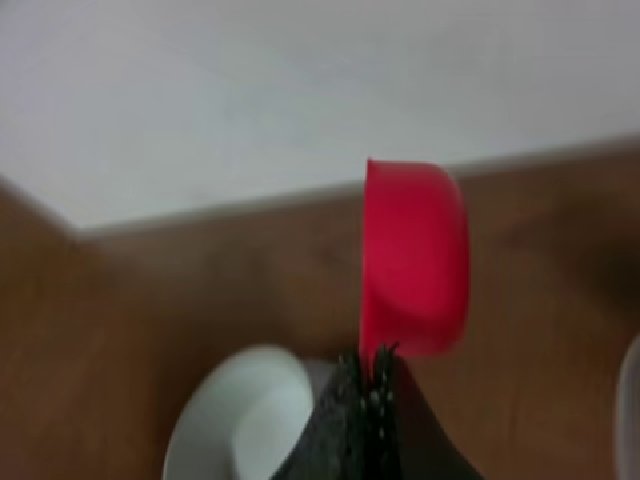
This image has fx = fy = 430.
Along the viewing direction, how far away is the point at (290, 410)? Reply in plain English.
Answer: The camera is 320 mm from the point at (290, 410).
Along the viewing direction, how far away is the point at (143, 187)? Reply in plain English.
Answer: The camera is 770 mm from the point at (143, 187).
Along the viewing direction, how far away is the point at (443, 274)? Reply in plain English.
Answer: The camera is 95 mm from the point at (443, 274).
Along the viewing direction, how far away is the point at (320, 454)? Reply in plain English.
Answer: The camera is 62 mm from the point at (320, 454).
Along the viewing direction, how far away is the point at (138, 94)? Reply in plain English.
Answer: The camera is 576 mm from the point at (138, 94).
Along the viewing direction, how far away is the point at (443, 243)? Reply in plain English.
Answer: The camera is 96 mm from the point at (443, 243).
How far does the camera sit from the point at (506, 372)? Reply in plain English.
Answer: Depth: 289 mm.
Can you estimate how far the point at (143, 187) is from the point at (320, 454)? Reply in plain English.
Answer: The distance is about 778 mm.
